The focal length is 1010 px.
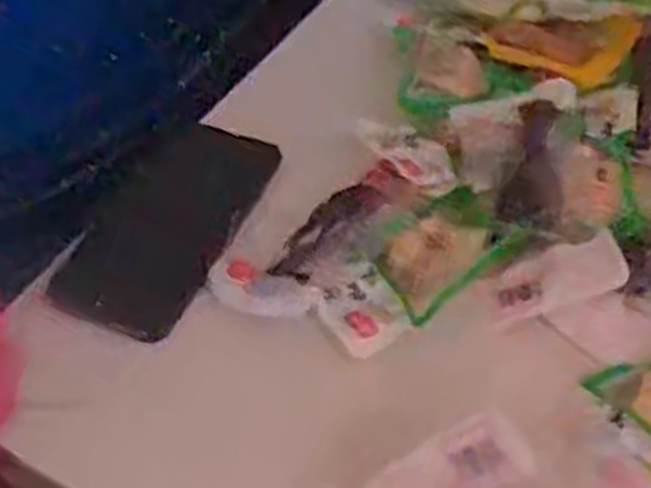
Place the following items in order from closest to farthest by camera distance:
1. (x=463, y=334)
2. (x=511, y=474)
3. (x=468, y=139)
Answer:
(x=511, y=474)
(x=463, y=334)
(x=468, y=139)

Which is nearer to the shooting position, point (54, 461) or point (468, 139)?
point (54, 461)

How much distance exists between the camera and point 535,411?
49.4cm

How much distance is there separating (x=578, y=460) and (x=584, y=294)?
0.365 ft

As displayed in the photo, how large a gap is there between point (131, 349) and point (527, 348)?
0.692 feet

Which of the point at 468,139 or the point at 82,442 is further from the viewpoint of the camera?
the point at 468,139

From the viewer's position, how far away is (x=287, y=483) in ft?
1.581

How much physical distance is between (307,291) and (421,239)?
0.234 ft

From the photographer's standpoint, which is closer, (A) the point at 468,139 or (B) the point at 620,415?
(B) the point at 620,415

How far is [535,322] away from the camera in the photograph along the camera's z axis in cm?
54.8

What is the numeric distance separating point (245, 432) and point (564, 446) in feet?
0.511

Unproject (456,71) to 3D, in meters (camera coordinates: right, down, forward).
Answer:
(0.088, -0.117, 0.699)

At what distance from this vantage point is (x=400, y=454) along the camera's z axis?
480mm

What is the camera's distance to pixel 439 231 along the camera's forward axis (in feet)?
1.882

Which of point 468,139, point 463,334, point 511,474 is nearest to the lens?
point 511,474

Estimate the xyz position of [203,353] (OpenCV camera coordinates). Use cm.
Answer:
(-6.5, 5.8, 53.2)

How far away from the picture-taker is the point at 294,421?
0.503 meters

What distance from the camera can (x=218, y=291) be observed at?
1.817ft

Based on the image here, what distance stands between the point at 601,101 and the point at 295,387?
0.285 metres

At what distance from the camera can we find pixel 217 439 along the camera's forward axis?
50.1 cm

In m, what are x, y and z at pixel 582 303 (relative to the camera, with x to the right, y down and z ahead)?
(0.140, 0.033, 0.554)

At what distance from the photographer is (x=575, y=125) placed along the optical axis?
62.2cm

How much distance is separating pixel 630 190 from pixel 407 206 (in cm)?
13.4
